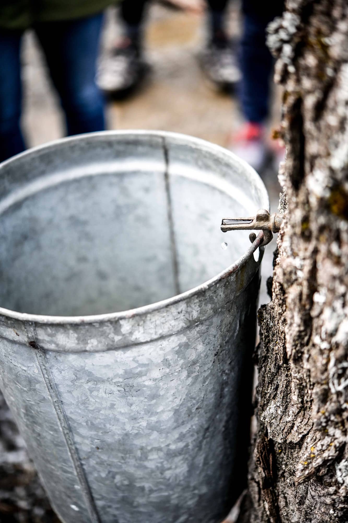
<question>Depth to the sneaker @ column 122, row 70, please.
A: 2.36m
B: 3.90m
C: 0.86m
D: 1.43m</question>
<answer>A: 2.36m</answer>
